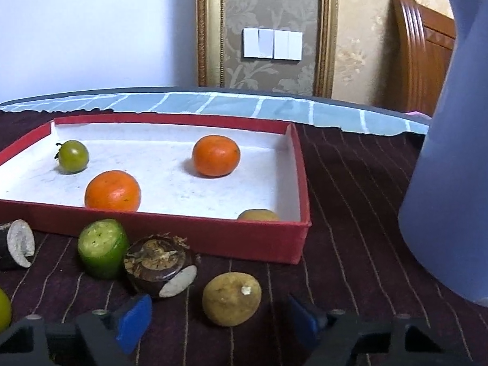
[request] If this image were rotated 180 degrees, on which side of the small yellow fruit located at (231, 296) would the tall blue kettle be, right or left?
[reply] Left.
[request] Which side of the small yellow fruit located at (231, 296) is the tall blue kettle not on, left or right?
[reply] Left.
